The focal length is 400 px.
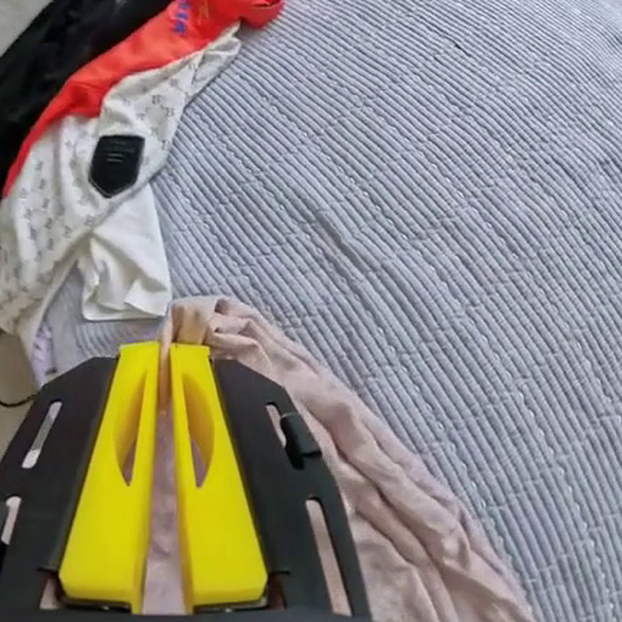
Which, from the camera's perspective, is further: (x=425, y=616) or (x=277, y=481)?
(x=425, y=616)

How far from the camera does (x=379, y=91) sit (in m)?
0.373

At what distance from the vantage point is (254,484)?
0.241 ft

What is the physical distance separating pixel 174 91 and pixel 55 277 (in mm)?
238

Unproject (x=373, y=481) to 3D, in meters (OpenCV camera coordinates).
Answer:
(0.049, 0.115, 0.271)

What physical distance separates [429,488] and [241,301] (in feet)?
0.672

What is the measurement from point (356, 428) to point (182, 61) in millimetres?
402

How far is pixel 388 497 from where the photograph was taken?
0.269m

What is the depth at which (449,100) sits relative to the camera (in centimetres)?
36.1

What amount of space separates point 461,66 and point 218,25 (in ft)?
0.887

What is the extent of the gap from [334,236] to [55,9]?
1.699 ft

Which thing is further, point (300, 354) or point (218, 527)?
point (300, 354)

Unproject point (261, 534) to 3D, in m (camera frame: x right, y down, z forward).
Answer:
(-0.007, 0.039, 0.065)

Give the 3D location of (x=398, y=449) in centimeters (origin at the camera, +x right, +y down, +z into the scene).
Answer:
(6.6, 9.6, 28.4)

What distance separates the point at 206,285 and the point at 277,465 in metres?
0.279

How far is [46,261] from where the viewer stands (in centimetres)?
34.6

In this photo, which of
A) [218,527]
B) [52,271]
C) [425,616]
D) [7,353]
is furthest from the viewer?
[7,353]

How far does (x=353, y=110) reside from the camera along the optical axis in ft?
1.218

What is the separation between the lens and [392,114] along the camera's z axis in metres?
0.365

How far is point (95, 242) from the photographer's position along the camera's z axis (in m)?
0.353

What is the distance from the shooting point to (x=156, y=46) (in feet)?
1.247

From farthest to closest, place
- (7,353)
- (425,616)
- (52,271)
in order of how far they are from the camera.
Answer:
1. (7,353)
2. (52,271)
3. (425,616)

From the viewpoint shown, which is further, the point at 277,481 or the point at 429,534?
the point at 429,534
